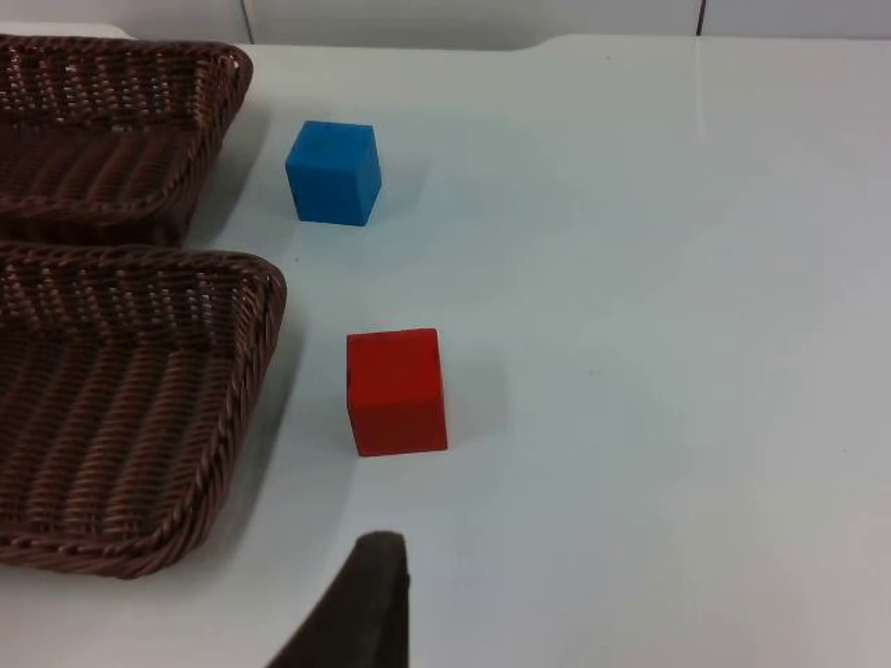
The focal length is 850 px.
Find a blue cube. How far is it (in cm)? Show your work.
Pixel: (333, 171)
Edges: (329, 223), (336, 123)
Size in the image = sqrt((336 - 329)^2 + (223 - 123)^2) = 100 px
Real size: about 6.8 cm
Depth = focal length * real size / size in the image = 850 * 6.8 / 100 = 57.8 cm
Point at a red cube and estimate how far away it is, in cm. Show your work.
Pixel: (396, 393)
Edges: (389, 331), (400, 453)
Size in the image = sqrt((400 - 389)^2 + (453 - 331)^2) = 122 px
Real size: about 6.7 cm
Depth = focal length * real size / size in the image = 850 * 6.7 / 122 = 46.7 cm
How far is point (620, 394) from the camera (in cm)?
48.5
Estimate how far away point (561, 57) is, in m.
0.716
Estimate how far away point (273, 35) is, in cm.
78.3
